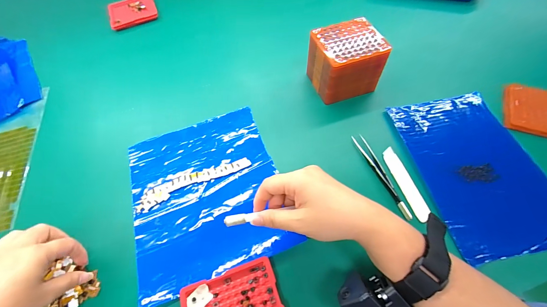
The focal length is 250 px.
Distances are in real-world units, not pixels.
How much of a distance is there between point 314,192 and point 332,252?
0.346ft

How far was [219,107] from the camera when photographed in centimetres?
42.1

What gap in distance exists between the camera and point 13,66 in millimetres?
503

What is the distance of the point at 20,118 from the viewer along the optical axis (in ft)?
1.441

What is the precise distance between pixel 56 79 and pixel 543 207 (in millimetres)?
780

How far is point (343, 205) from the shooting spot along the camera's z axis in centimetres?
21.8

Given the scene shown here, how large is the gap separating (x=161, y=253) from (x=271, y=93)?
287 mm

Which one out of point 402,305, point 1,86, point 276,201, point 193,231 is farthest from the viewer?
point 1,86

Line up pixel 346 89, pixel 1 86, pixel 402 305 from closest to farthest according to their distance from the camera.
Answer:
pixel 402 305 → pixel 346 89 → pixel 1 86

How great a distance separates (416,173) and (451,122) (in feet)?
0.374

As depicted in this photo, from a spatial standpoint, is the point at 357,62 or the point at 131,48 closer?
the point at 357,62

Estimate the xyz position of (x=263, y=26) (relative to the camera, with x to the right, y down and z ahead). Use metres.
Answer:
(-0.022, -0.264, 0.524)

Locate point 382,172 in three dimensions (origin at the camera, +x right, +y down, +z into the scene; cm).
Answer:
(14.0, 2.4, 32.5)

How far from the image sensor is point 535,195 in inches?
11.90

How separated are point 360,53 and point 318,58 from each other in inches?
2.32

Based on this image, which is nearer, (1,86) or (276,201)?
(276,201)

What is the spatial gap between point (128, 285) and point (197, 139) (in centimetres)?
20.3

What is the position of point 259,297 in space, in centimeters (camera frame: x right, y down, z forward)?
(-1.5, 15.3, 26.9)

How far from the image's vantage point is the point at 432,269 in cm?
20.8

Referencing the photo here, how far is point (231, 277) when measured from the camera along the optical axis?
28.1 cm

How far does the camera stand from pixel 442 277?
207 mm

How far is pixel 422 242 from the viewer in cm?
22.1

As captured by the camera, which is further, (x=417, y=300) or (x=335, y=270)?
(x=335, y=270)
